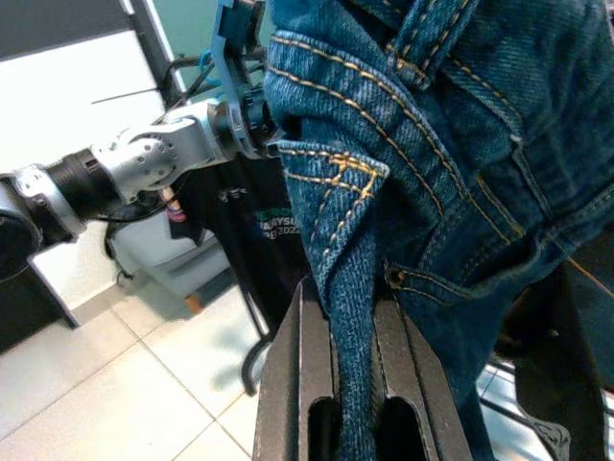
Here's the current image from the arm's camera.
Give me the range from the camera to the denim located at (356, 279). [centimetres]
7.7 cm.
Tell me if the point at (302, 18) is nearer to the camera than 5 cm.
No.
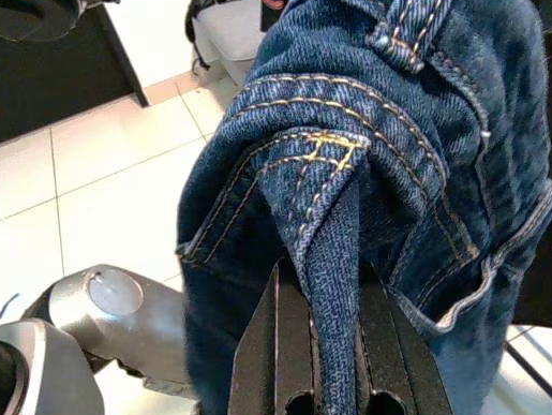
Give me the range from the camera to the point at (352, 384). [centimetres]
6.8 cm.
Tell me if the jeans located at (370, 132) is nearer to the camera than 18 cm.
Yes.
